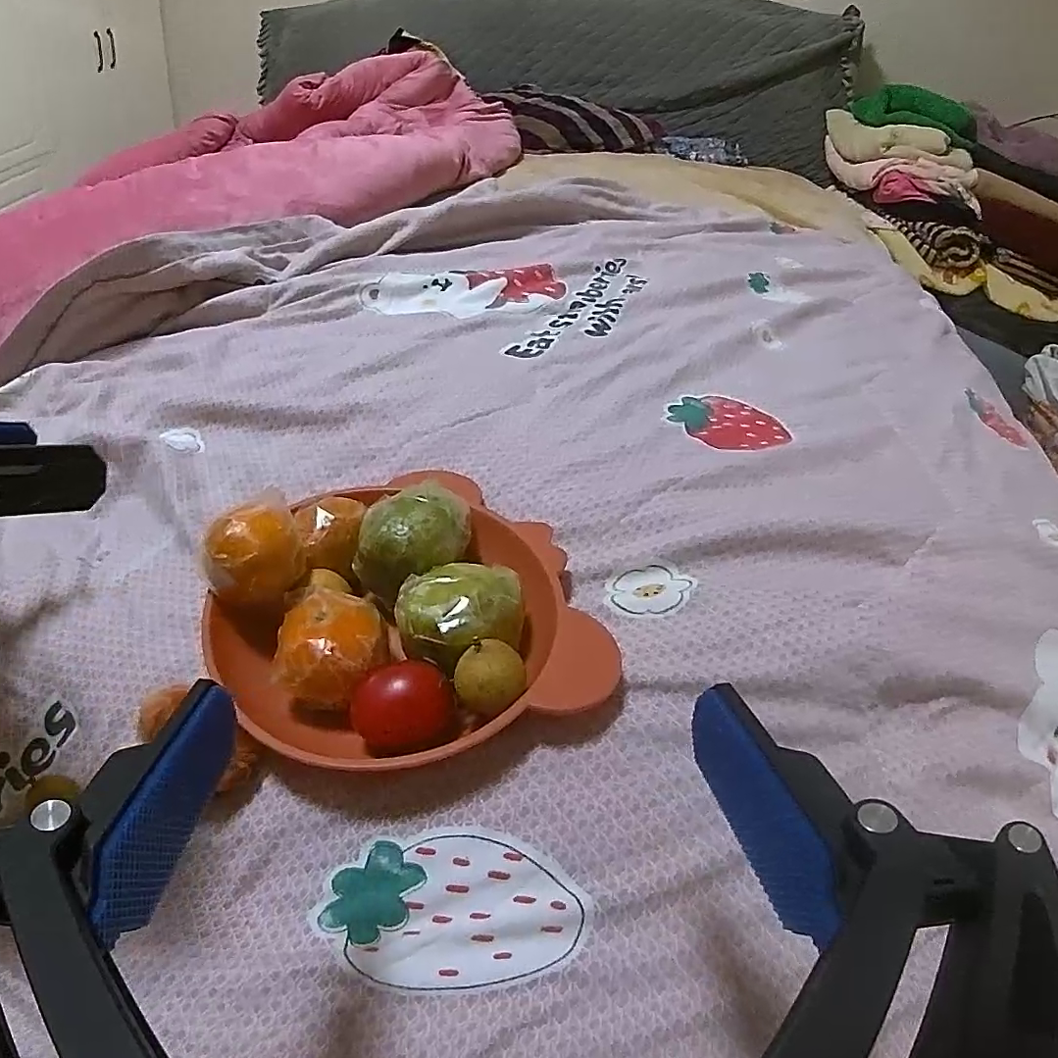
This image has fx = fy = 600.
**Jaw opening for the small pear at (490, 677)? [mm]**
Around 24 mm, I'd say.

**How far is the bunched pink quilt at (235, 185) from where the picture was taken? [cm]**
About 55.2 cm from the camera.

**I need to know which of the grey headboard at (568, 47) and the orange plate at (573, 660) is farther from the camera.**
the grey headboard

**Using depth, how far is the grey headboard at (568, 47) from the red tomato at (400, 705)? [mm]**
Close to 2061 mm.

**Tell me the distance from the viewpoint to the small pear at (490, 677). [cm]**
18.0 cm or so.

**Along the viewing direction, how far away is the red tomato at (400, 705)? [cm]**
I'd estimate 18.2 cm.

